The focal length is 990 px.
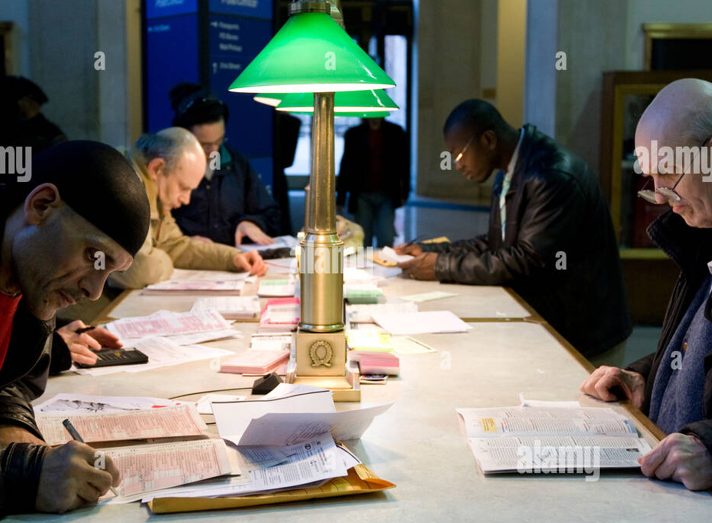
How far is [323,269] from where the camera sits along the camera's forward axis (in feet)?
7.88

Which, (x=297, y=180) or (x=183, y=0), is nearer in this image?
(x=183, y=0)

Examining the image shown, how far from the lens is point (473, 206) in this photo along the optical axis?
49.9 feet

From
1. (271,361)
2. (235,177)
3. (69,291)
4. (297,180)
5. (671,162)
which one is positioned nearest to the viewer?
(69,291)

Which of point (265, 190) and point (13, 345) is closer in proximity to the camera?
point (13, 345)

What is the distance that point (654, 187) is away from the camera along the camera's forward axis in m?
2.35

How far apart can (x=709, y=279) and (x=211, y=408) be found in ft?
4.24

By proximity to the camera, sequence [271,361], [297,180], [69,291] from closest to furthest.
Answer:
[69,291], [271,361], [297,180]

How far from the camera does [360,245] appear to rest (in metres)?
5.43

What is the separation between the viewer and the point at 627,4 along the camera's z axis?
7.07 m

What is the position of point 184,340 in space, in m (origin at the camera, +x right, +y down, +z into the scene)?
(-0.57, 0.26, 3.24)

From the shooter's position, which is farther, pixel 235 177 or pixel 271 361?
pixel 235 177

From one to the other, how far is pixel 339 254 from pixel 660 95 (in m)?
0.85

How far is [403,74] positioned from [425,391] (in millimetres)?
14507

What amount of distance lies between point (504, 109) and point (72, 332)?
13.1m

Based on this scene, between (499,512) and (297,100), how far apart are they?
1.91m

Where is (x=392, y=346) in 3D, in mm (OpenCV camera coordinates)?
(116, 273, 3146)

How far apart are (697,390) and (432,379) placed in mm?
717

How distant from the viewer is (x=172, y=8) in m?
7.00

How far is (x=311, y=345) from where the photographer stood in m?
2.44

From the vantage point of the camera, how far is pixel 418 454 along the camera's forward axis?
2106 millimetres

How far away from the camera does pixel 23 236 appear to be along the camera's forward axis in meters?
1.80

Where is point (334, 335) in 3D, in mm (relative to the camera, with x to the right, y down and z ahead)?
(-52, 185, 2440)
